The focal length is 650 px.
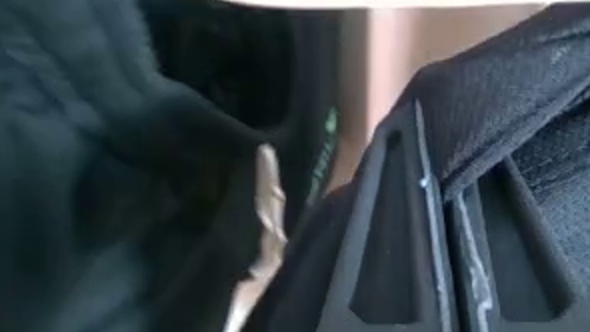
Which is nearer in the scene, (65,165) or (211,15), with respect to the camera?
(65,165)

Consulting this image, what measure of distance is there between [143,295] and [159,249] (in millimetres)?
27

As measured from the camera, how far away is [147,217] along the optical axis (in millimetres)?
267

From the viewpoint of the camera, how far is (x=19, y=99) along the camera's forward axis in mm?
190

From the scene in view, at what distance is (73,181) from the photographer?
0.22 meters

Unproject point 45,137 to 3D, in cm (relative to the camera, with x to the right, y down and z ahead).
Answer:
(-7.2, -0.9, 20.2)

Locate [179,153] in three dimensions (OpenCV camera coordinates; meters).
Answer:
(-0.039, -0.005, 0.236)

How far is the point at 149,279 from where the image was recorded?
0.31 m

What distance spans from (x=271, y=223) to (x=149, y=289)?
0.09m

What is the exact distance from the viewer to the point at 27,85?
190 millimetres

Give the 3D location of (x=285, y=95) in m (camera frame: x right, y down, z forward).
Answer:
(-0.003, -0.032, 0.295)

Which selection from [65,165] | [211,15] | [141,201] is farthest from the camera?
[211,15]

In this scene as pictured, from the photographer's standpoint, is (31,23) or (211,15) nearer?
(31,23)

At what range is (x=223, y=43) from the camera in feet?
1.07

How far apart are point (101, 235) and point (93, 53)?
80 millimetres

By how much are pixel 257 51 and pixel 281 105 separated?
0.04 m

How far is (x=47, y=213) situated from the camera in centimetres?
21.2

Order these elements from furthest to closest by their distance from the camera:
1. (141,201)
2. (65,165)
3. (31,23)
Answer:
(141,201) → (65,165) → (31,23)

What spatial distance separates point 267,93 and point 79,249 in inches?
4.37

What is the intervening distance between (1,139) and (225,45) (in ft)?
0.50

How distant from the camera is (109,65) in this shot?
194mm

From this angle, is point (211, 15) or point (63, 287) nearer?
point (63, 287)

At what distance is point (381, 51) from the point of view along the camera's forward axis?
0.58 m
